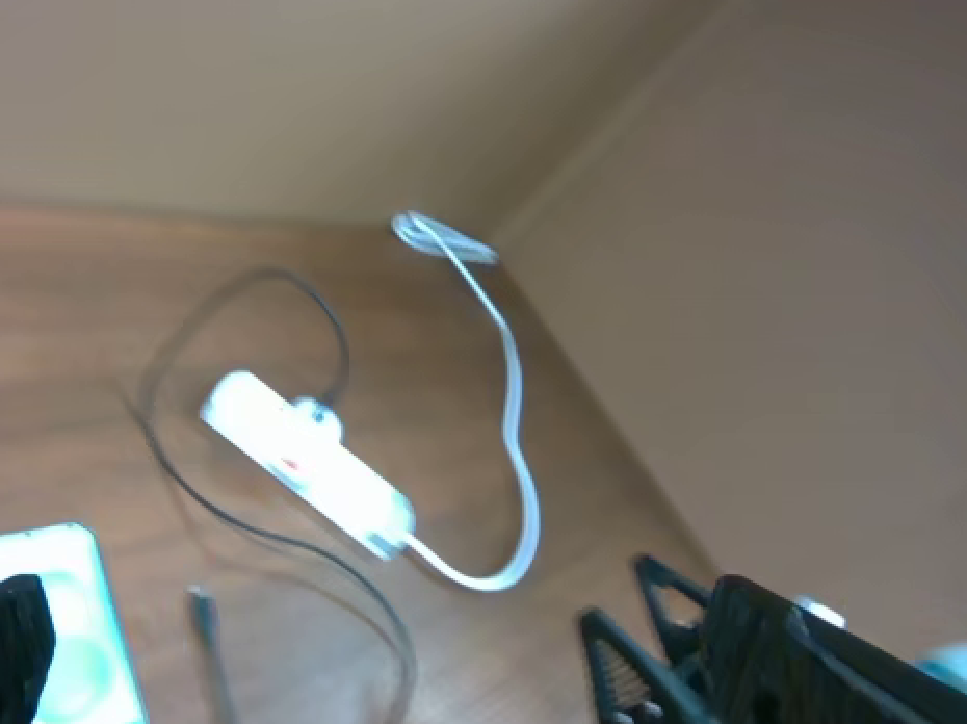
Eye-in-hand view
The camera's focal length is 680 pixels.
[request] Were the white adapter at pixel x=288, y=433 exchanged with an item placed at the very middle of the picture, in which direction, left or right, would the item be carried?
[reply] left
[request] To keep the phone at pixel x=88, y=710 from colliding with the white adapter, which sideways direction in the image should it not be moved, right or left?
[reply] right
